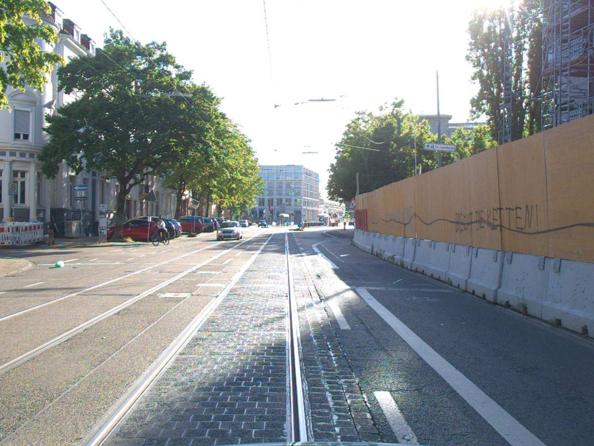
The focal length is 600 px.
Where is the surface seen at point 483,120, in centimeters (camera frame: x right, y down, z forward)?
(1597, -838, 5134)

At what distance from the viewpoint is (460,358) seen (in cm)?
680

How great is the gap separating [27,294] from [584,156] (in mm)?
10295

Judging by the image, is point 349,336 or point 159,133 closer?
point 349,336

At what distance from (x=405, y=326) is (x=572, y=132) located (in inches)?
150

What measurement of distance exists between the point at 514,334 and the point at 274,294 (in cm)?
523

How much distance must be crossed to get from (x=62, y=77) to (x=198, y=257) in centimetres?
1629

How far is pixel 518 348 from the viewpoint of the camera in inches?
292

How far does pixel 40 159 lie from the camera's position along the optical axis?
3291 centimetres

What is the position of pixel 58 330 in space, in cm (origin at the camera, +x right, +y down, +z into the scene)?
(-320, 137, 807)

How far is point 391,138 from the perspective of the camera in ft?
168

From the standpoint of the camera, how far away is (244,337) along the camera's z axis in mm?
7693

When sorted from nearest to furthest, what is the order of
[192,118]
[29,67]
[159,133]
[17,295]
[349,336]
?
[349,336]
[17,295]
[29,67]
[159,133]
[192,118]

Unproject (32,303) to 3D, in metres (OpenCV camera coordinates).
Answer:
(-4.67, 1.36, 10.61)

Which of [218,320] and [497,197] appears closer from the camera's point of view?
[218,320]

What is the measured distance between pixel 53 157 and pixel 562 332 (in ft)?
98.7

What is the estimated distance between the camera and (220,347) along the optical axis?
7.09 m

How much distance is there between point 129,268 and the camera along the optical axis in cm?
1802

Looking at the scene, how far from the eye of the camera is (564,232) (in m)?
9.52

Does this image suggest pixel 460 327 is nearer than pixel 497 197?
Yes

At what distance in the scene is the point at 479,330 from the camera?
28.1 feet

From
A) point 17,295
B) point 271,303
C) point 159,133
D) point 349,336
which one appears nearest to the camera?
point 349,336

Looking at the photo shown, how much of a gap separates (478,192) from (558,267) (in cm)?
408
